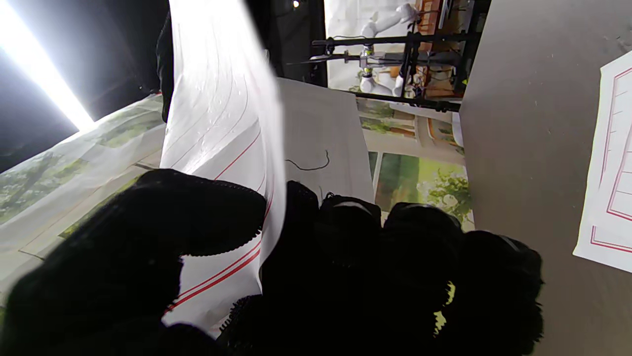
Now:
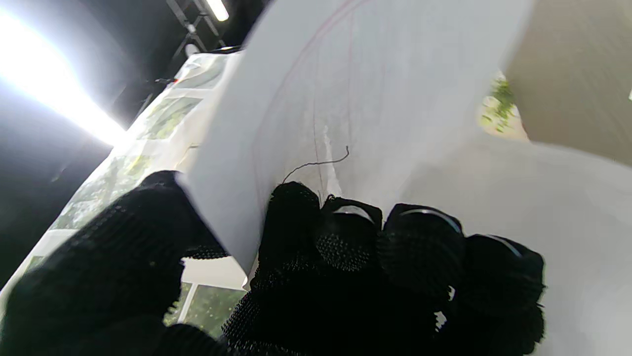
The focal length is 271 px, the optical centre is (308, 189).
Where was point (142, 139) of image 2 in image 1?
[90, 142]
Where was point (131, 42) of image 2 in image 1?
[139, 45]
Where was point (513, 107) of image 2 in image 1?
[469, 210]
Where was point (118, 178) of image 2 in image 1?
[42, 177]
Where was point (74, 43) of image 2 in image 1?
[80, 31]
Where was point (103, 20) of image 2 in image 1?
[119, 18]
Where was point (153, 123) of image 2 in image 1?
[111, 128]
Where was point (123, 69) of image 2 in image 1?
[122, 68]
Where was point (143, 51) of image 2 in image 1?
[150, 57]
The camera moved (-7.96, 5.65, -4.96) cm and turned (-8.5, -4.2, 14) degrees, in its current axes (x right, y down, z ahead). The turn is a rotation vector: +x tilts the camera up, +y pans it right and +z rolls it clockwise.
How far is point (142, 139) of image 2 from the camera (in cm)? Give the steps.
Same point in image 1: (90, 142)
Lens distortion: small
Without the rotation = (90, 142) rotated by (8.5, 4.2, -14) degrees = (107, 154)
Shift in x = 107 - 142 = -35 px
Pixels from centre = 107 - 308 = -201 px
Depth = (focal length × move right - pixels from centre × move ahead) / shift = (271 × (-7.96) - (-201) × (-4.96)) / (-35) = (-2157.16 - 996.96) / (-35) = -3154.12 / (-35) = 90.1 cm
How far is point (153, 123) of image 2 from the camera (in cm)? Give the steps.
Same point in image 1: (111, 128)
Lens distortion: small
Without the rotation = (111, 128) rotated by (8.5, 4.2, -14) degrees = (121, 136)
Shift in x = 121 - 153 = -32 px
Pixels from centre = 121 - 308 = -187 px
Depth = (focal length × move right - pixels from centre × move ahead) / shift = (271 × (-7.96) - (-187) × (-4.96)) / (-32) = (-2157.16 - 927.52) / (-32) = -3084.68 / (-32) = 96.4 cm
